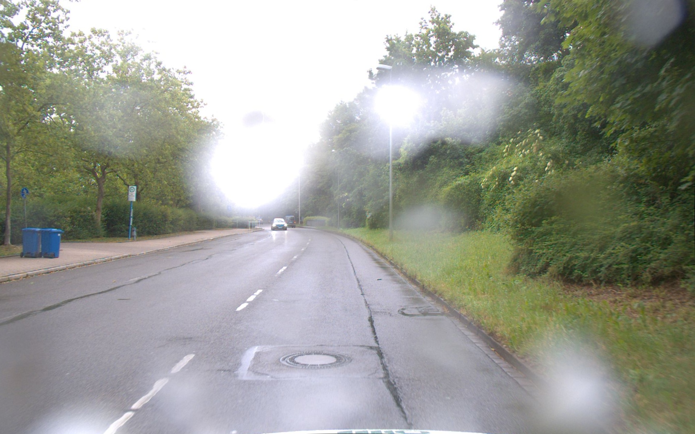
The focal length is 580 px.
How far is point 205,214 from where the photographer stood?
6702cm

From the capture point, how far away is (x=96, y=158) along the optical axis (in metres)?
39.6

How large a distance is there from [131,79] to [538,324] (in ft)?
109

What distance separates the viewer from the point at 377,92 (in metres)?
56.3

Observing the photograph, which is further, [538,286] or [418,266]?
[418,266]

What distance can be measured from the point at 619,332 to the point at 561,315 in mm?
1093

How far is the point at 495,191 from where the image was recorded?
26.7 metres

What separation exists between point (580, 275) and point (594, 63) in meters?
3.61

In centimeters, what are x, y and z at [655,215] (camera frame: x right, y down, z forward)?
(493, 3, 956)

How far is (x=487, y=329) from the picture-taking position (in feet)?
25.5

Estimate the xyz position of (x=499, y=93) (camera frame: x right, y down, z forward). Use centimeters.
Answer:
(1175, -917, 4701)

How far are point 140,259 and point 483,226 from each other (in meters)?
15.1

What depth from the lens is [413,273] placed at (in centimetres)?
1498

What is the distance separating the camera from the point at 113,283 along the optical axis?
14.1 metres

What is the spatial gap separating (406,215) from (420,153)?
4711mm

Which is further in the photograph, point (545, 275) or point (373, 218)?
point (373, 218)

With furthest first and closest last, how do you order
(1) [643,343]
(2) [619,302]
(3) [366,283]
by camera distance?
1. (3) [366,283]
2. (2) [619,302]
3. (1) [643,343]

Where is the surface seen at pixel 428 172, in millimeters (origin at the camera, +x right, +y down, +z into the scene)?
(5199, -2688, 40282)

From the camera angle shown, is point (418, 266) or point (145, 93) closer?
point (418, 266)

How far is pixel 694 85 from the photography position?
6.24 metres

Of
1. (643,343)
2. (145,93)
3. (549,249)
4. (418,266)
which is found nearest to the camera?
(643,343)

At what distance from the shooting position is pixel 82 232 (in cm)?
3518

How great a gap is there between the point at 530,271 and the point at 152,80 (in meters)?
29.9
